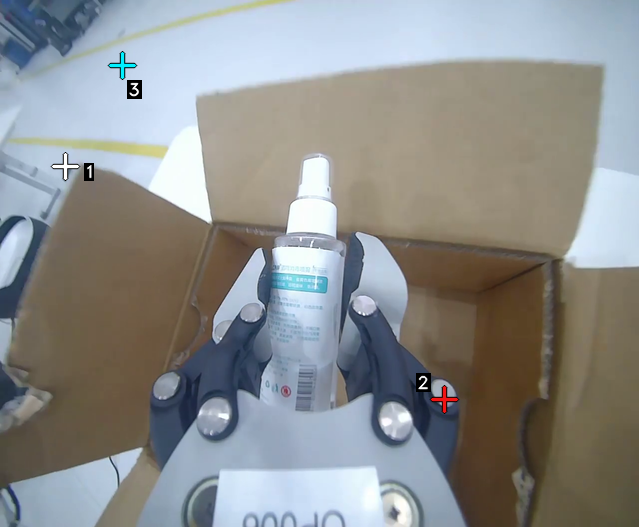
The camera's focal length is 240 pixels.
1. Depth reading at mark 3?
2.14 m
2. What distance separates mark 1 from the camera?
1.93 m
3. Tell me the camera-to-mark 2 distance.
0.06 m
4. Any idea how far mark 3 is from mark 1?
1.14 m
